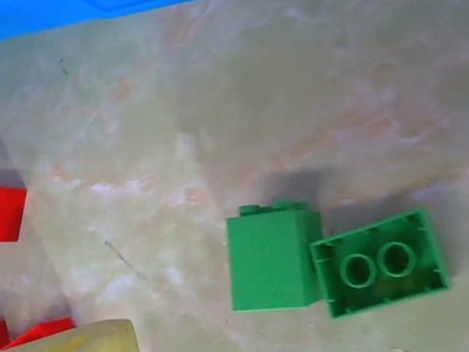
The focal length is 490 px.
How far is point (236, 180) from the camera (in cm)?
24.1
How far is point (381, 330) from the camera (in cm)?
20.5
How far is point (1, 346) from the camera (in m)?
0.274
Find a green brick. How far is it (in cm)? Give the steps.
Location: (271, 269)
Opposite edges: (273, 206), (279, 309)
Size in pixels = √((279 - 273)² + (309 - 206)²) = 103 px
True size ≈ 4.0 cm
Depth = focal length × true size / size in pixels = 490 × 4.0 / 103 = 19.0 cm
